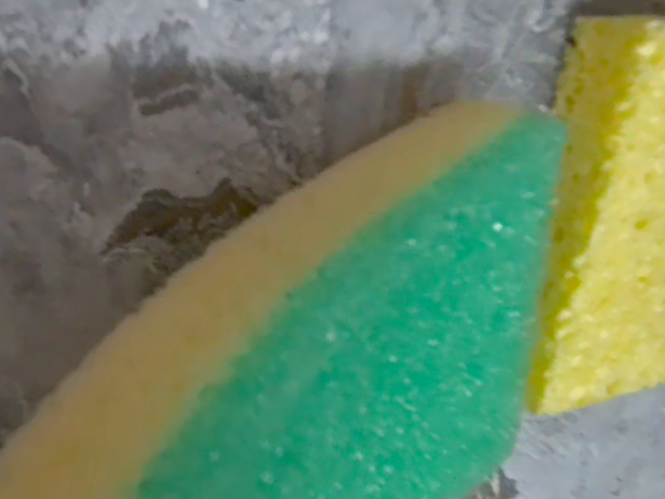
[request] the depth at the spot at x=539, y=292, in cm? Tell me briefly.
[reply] The z-distance from the camera to the spot at x=539, y=292 is 15.4 centimetres.
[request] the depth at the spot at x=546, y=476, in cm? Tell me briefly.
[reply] The z-distance from the camera to the spot at x=546, y=476 is 20.3 centimetres.
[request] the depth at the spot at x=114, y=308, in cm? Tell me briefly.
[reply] The z-distance from the camera to the spot at x=114, y=308 is 11.1 centimetres.
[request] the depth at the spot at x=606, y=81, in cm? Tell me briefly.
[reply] The z-distance from the camera to the spot at x=606, y=81 is 14.8 centimetres.
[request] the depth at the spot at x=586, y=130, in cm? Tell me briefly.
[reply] The z-distance from the camera to the spot at x=586, y=130 is 15.2 centimetres.
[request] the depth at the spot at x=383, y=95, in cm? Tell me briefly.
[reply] The z-distance from the camera to the spot at x=383, y=95 is 13.1 centimetres.
